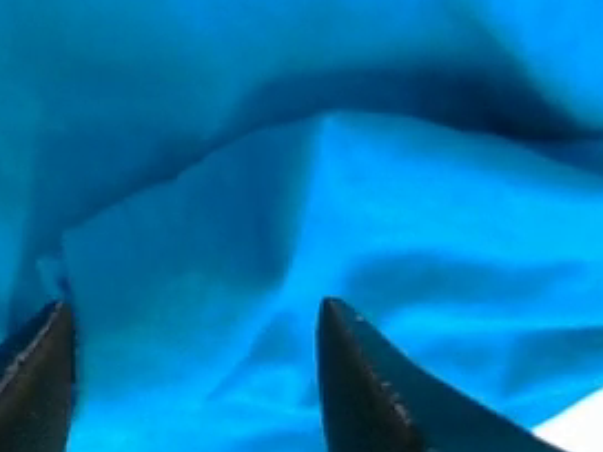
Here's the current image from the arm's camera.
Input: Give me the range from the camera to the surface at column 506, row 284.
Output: It's 0.187 metres away.
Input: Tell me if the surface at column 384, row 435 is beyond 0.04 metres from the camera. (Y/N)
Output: Y.
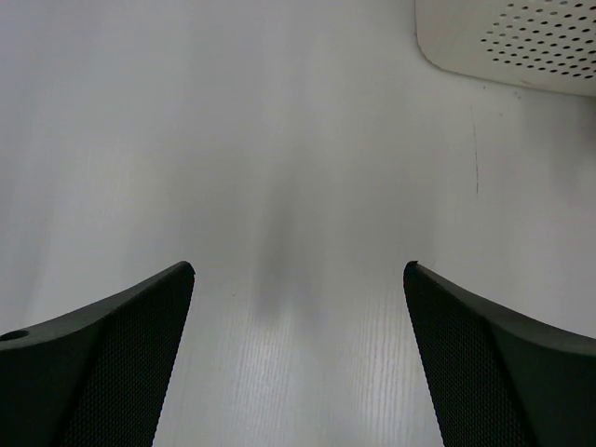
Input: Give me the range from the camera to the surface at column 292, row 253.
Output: It's 0.333 metres away.
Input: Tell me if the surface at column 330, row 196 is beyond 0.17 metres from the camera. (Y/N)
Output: Y.
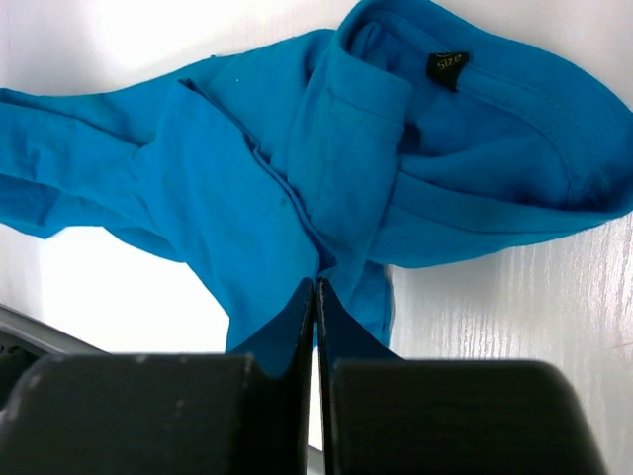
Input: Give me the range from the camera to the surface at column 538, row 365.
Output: It's 0.035 metres away.
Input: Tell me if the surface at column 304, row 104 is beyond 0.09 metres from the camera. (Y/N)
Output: Y.
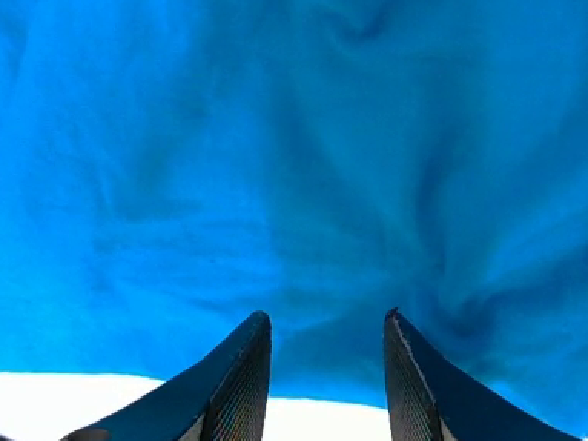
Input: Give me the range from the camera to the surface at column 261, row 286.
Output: It's 0.188 metres away.
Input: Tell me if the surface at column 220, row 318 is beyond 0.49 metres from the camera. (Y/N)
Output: N.
